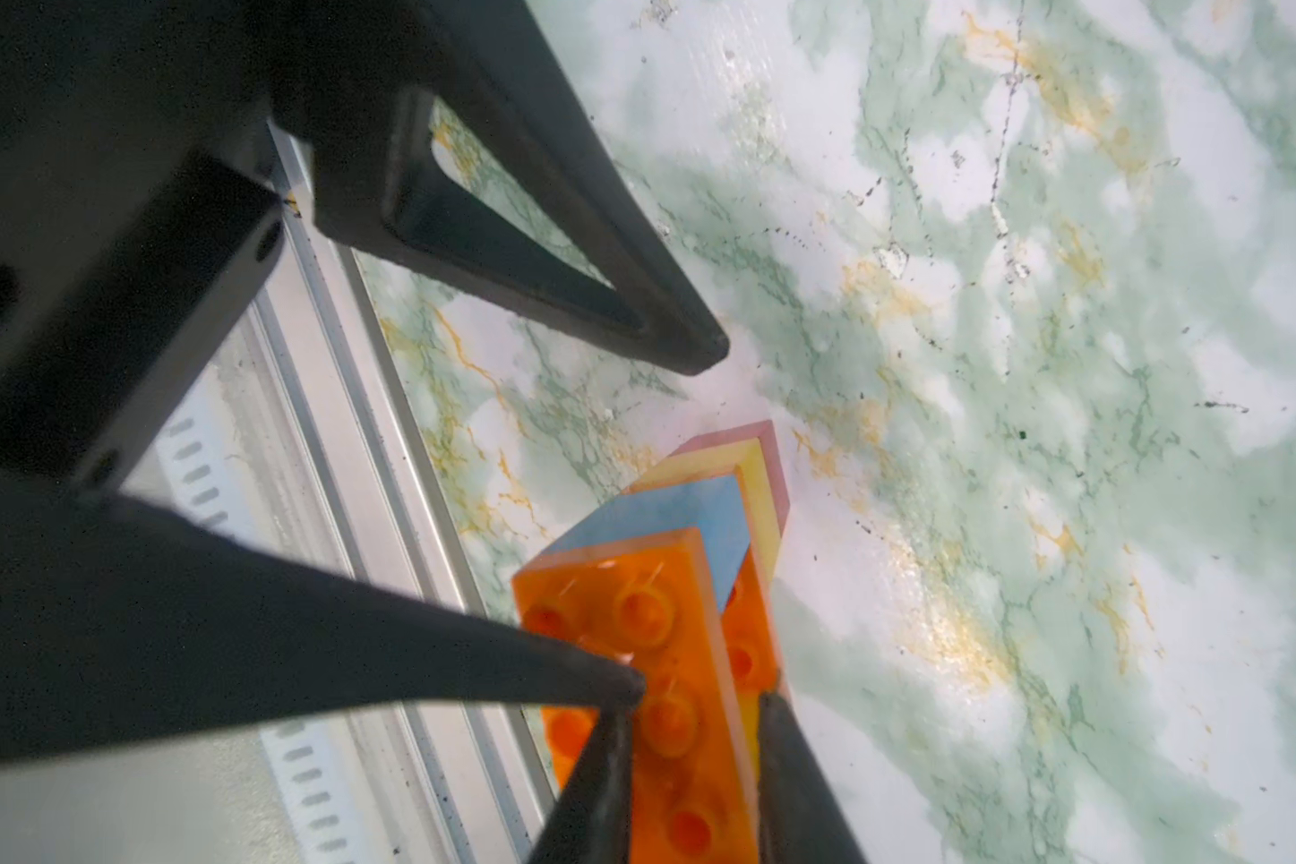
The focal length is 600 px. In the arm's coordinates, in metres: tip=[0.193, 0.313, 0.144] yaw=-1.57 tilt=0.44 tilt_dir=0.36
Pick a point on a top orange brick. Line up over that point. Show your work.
Top orange brick: pixel (639, 600)
Where the gripper would land: (708, 737)
Error right in the image ≈ -0.010 m
Error up in the image ≈ 0.020 m
Image right, in the arm's axes = (cos(yaw), sin(yaw)) = (cos(-1.57), sin(-1.57)) = (0.001, -1.000)
Image up, in the arm's axes = (-sin(yaw), cos(yaw)) = (1.000, 0.001)
Move = error right · image right + error up · image up = -0.010 · (0.001, -1.000) + 0.020 · (1.000, 0.001) = (0.020, 0.010) m
New position = tip + move = (0.193, 0.313) + (0.020, 0.010) = (0.213, 0.323) m
Length of the move = √(0.020² + 0.010²) = 0.022 m
Lined up to begin with (within 0.02 m)? 0.022 ≥ 0.02, so no
